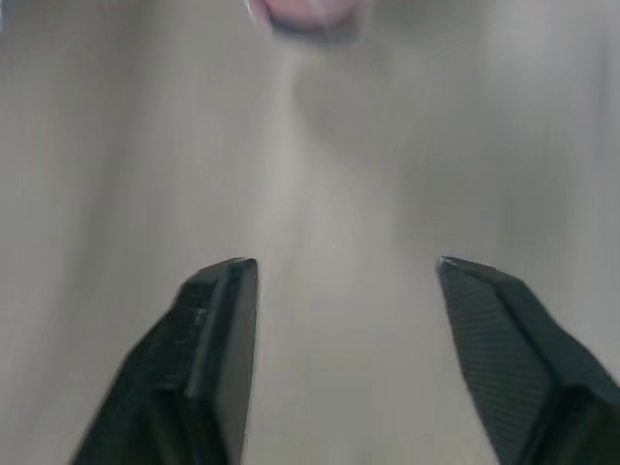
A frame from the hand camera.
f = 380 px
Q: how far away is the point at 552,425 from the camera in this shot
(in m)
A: 0.060 m
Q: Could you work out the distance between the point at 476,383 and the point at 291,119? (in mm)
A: 171 mm
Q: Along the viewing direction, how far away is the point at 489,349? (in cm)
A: 7.5 cm
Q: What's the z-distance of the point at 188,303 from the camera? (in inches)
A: 2.7 in
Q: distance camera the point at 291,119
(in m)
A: 0.214 m
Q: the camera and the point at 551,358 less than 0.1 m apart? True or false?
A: true
